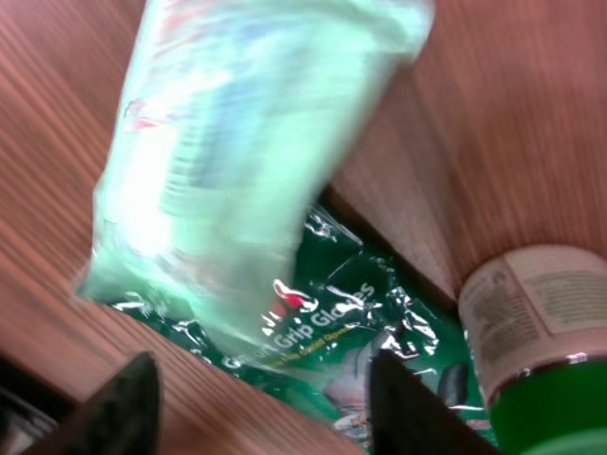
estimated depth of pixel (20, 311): 0.256 m
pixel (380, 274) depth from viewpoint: 0.199 m
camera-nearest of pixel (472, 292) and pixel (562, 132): pixel (562, 132)
